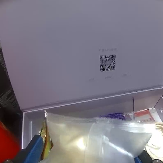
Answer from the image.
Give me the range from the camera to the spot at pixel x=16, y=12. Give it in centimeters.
10.2 cm
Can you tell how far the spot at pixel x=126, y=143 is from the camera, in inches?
3.3 in
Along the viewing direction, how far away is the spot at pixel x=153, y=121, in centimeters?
18.2 cm
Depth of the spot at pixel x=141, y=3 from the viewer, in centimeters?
11.8 cm
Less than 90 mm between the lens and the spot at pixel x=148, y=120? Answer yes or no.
no
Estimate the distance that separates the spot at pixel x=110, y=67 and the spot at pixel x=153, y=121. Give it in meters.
0.127 m
